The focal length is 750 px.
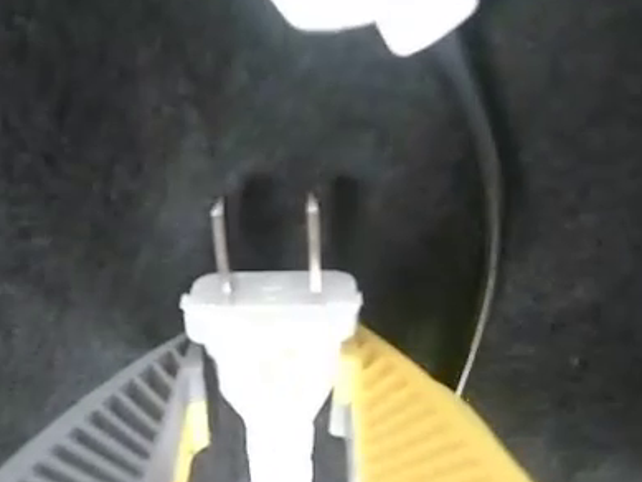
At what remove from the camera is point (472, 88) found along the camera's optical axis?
123 millimetres

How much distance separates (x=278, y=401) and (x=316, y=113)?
0.156 feet

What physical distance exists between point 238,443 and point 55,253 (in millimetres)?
51

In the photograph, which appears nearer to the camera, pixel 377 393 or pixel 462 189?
pixel 377 393

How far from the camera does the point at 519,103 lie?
12.5cm

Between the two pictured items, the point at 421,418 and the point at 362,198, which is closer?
the point at 421,418

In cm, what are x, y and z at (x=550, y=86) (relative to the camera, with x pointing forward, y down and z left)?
(12.4, -2.5, -3.7)

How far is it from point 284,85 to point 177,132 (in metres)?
0.02

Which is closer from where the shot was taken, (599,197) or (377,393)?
(377,393)

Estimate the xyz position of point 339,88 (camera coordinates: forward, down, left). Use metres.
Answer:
(0.122, -0.025, -0.003)

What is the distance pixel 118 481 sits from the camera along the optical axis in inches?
3.56

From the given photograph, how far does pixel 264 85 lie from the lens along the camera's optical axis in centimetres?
12.2

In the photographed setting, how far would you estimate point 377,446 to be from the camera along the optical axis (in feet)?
0.33

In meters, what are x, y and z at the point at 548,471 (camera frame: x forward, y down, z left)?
(0.154, 0.046, -0.045)

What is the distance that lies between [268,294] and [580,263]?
5.7cm

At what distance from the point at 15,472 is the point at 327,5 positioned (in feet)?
0.25

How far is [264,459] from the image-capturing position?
12.6cm

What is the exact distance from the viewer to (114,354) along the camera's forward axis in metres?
0.14

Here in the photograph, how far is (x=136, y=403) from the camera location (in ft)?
0.35

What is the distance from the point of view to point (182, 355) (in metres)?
0.12

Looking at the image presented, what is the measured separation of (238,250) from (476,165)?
0.04 meters
